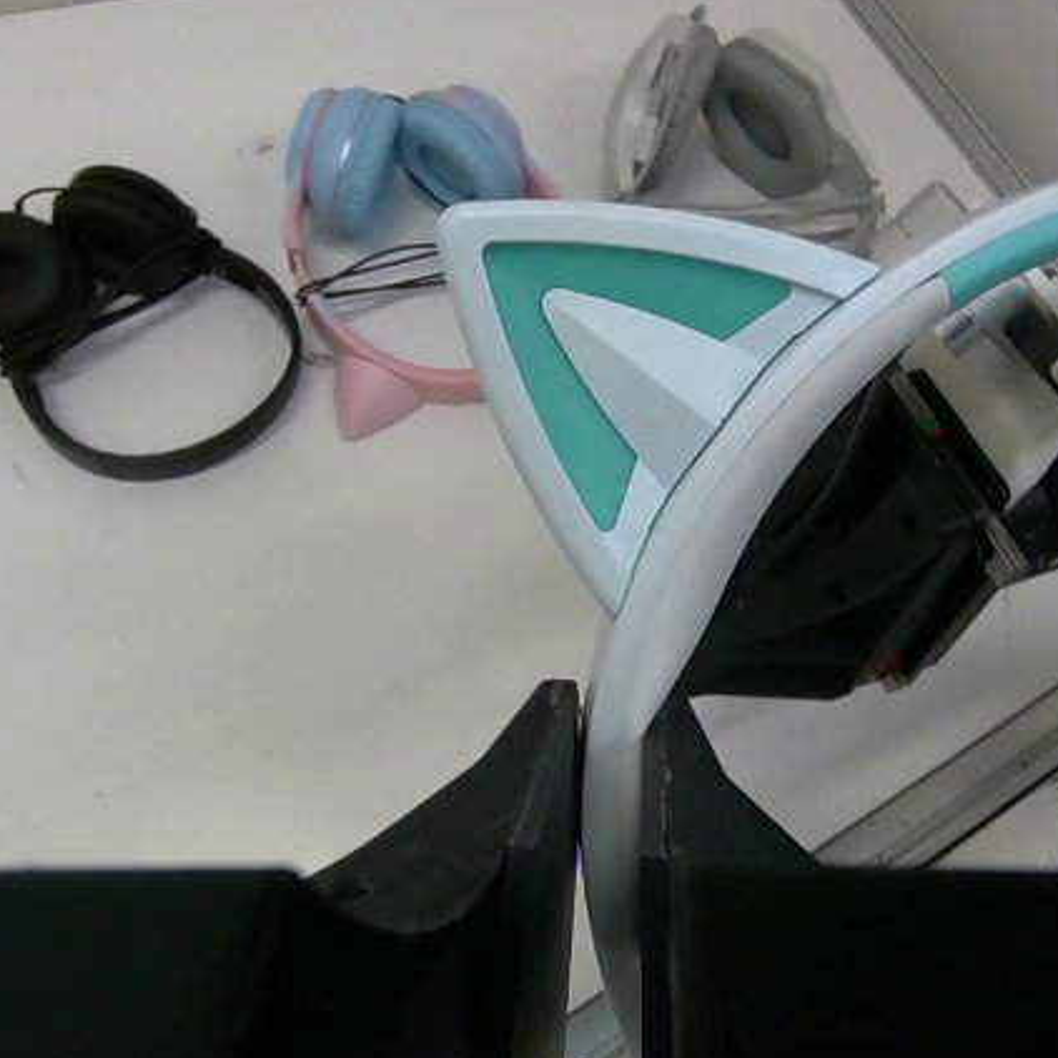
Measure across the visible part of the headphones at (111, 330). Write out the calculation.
Physical size: about 13.7 cm
Endpoints: (18, 400), (221, 249)
Size in the image = sqrt((221 - 18)^2 + (400 - 249)^2) = 253 px
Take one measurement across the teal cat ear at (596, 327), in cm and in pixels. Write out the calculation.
Physical size: about 3.9 cm
Endpoints: (447, 213), (720, 422)
Size in the image = sqrt((720 - 447)^2 + (422 - 213)^2) = 344 px
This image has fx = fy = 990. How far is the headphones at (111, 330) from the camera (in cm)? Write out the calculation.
Depth = focal length * physical size / size in the image = 990 * 13.7 / 253 = 53.6 cm
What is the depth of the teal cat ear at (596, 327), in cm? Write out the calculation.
Depth = focal length * physical size / size in the image = 990 * 3.9 / 344 = 11.2 cm
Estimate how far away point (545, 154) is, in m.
0.688
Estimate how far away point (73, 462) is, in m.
0.514
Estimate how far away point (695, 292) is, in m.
0.112
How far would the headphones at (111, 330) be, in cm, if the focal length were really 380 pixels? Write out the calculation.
Depth = focal length * physical size / size in the image = 380 * 13.7 / 253 = 20.6 cm
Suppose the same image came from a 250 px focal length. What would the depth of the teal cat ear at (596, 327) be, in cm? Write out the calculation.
Depth = focal length * physical size / size in the image = 250 * 3.9 / 344 = 2.8 cm
